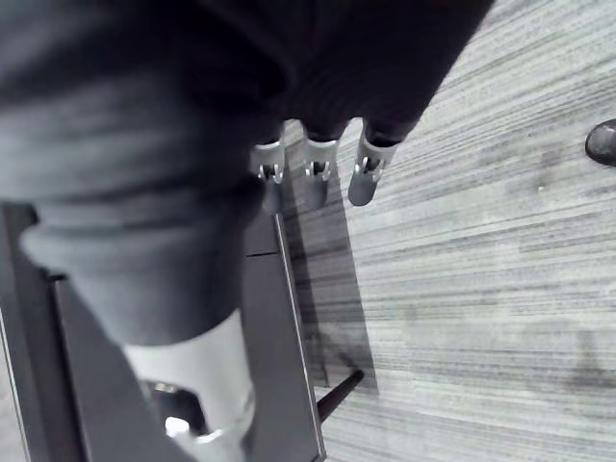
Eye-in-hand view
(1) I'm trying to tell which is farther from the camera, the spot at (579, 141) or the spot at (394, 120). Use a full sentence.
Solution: Out of the spot at (579, 141) and the spot at (394, 120), the one further from the camera is the spot at (579, 141).
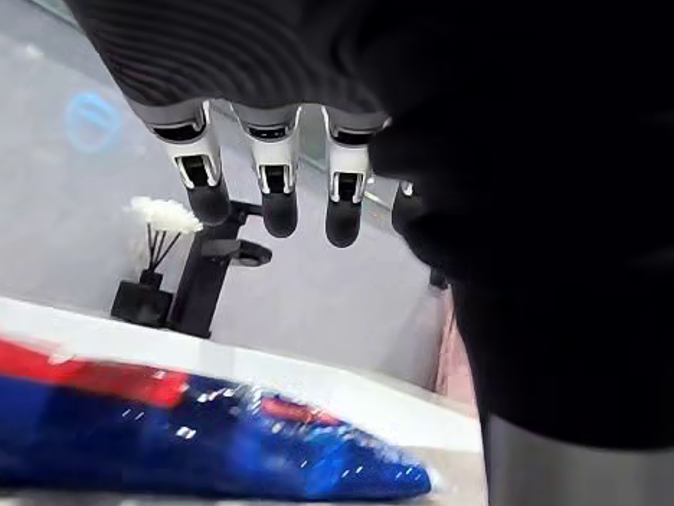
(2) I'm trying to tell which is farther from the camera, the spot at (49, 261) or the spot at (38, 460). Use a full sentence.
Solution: Out of the spot at (49, 261) and the spot at (38, 460), the one further from the camera is the spot at (49, 261).
